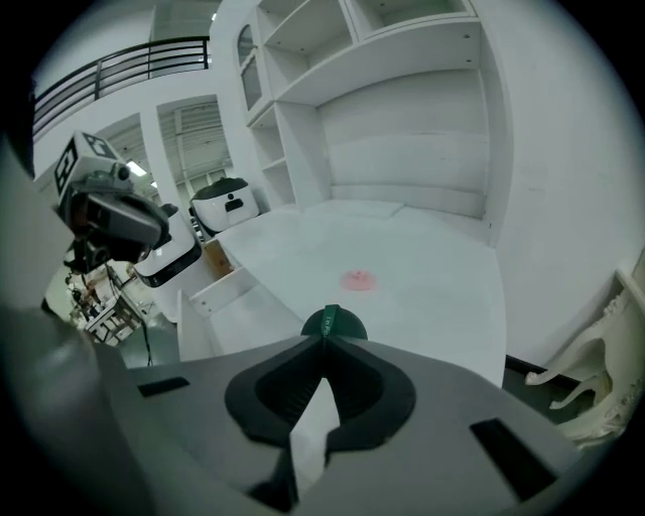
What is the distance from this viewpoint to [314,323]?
0.386ft

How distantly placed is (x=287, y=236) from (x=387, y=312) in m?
0.37

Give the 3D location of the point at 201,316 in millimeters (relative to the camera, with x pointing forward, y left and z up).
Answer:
(366, 368, -173)

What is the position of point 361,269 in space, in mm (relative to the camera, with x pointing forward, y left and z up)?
(268, -68, -19)

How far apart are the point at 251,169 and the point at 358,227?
145.2 centimetres

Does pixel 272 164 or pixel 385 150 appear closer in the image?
pixel 385 150

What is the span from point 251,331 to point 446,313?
0.40 meters

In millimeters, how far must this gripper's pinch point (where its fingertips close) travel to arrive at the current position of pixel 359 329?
38

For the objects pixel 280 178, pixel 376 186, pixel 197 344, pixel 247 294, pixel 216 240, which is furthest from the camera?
pixel 216 240

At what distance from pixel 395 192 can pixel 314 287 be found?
538 mm

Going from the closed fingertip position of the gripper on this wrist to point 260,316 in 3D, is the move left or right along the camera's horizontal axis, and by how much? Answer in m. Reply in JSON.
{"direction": "left", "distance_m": 0.162}

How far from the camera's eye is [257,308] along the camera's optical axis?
40.1 centimetres

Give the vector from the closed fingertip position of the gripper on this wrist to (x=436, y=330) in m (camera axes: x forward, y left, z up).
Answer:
(0.039, -0.141, -0.031)

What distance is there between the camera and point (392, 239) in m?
0.34

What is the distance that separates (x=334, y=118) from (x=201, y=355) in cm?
96.0

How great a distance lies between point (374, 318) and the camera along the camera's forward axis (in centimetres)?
18.0

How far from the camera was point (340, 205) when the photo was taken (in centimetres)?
66.1

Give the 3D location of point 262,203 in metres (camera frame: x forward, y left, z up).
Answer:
(1.464, 0.635, 0.584)

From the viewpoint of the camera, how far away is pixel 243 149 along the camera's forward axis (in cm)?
124.2

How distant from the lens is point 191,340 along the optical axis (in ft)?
0.76

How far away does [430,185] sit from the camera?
0.46 m

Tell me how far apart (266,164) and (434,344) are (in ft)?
3.26

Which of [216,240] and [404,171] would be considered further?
[216,240]

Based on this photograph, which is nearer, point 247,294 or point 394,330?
point 394,330

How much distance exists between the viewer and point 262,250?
1.341 ft

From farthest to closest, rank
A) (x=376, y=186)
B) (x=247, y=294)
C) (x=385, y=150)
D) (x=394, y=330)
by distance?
(x=376, y=186)
(x=385, y=150)
(x=247, y=294)
(x=394, y=330)

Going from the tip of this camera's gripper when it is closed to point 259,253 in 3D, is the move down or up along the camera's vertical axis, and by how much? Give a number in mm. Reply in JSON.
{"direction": "up", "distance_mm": 69}
